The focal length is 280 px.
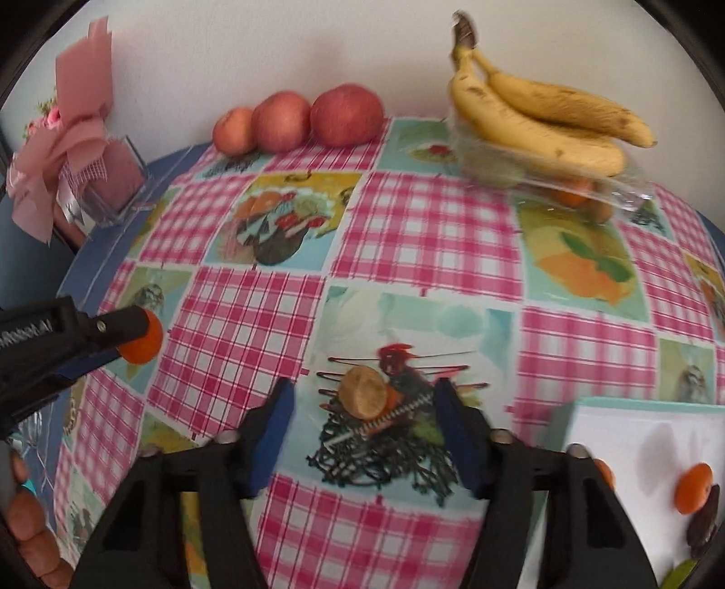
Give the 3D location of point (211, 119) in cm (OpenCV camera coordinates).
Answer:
(-24.6, -31.5, 32.6)

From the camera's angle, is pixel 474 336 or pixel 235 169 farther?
pixel 235 169

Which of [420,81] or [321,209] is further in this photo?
[420,81]

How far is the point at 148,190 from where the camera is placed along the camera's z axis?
332 millimetres

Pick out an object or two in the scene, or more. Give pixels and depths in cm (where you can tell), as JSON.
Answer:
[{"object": "tangerine", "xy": [692, 488]}, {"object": "small round brown fruit", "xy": [364, 392], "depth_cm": 12.7}]

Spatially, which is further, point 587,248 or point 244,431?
point 587,248

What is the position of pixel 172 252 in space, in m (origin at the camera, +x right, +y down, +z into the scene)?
(-0.188, -0.059, 0.227)

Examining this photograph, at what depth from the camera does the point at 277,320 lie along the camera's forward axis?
0.174 metres

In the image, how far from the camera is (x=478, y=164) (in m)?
0.172

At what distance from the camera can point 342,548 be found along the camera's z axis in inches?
4.21

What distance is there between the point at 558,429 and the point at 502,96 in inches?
9.10

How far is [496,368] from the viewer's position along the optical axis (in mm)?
138

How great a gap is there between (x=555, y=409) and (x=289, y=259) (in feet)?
0.639

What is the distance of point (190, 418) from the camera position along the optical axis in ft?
0.499

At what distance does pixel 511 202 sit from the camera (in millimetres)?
189

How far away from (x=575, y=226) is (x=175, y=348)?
33.1 centimetres

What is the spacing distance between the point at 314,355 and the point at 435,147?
0.232 metres

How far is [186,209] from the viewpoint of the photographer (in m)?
0.255
